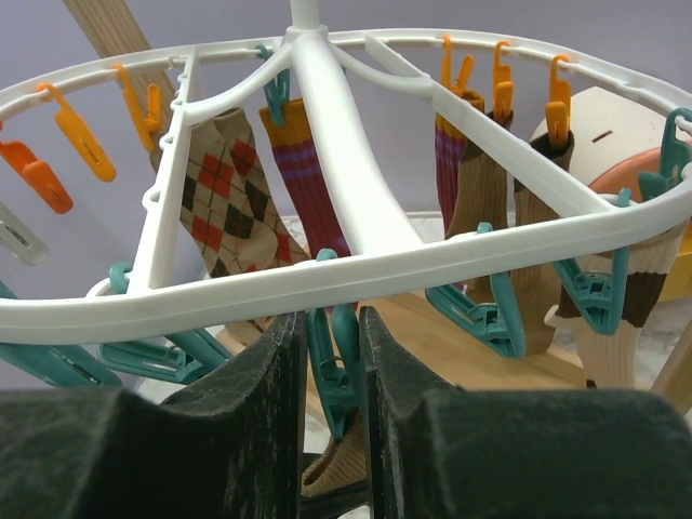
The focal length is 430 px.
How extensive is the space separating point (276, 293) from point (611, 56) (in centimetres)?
64.2

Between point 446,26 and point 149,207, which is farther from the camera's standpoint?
point 446,26

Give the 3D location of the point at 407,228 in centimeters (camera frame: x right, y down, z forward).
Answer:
(1.8, -1.1, 13.5)

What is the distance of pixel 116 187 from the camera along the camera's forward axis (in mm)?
728

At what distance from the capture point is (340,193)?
154 mm

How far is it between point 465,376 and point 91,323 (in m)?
0.544

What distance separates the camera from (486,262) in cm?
12.6

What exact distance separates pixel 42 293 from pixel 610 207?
71.5cm

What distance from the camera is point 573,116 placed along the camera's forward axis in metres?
0.543

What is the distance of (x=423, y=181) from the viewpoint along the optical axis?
2.623 ft

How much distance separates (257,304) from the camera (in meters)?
0.116

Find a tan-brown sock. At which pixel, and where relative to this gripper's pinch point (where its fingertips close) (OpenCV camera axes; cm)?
[344, 470], offset (0.4, 6.0, 1.2)

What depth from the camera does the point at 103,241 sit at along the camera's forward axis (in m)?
0.705

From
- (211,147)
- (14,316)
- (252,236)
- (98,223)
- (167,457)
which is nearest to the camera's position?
(167,457)

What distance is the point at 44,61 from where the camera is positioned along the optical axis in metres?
0.614

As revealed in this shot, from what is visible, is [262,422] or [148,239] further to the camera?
[148,239]

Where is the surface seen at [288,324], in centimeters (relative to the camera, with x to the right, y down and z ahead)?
(-1.8, 1.8, 12.3)

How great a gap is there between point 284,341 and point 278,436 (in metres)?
0.023

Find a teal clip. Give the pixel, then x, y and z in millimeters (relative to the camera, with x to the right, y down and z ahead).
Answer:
[344,362], at (-2, 34, 142)
